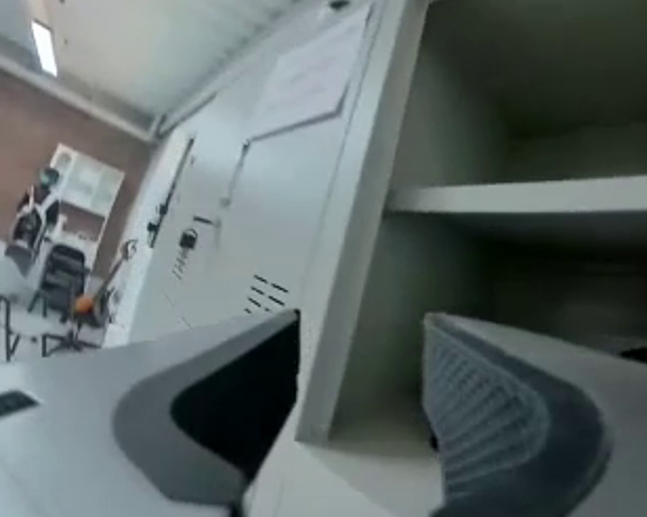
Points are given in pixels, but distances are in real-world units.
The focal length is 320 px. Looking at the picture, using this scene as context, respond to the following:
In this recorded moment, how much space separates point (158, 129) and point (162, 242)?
15.387ft

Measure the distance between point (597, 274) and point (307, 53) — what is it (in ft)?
1.708

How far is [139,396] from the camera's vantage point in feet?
0.212

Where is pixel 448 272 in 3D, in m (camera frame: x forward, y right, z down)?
(0.341, 0.136, 0.019)

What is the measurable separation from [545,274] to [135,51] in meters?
3.683

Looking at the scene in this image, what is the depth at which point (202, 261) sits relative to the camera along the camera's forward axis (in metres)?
0.443

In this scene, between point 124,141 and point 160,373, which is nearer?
point 160,373

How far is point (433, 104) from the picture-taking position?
287 millimetres

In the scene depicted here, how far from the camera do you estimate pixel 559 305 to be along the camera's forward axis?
413 mm

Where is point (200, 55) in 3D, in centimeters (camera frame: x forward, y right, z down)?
(234.4, -115.1, -170.0)

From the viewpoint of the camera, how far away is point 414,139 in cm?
27.8

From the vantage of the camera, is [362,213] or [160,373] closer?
[160,373]

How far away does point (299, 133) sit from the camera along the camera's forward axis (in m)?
0.322

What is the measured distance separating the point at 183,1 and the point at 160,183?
2.621 metres

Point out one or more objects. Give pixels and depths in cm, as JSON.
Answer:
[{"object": "shelf", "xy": [593, 196], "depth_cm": 15.2}]

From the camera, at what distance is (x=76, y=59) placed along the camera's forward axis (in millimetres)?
3041

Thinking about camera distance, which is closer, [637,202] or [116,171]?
[637,202]

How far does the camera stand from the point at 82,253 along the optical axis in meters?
3.724
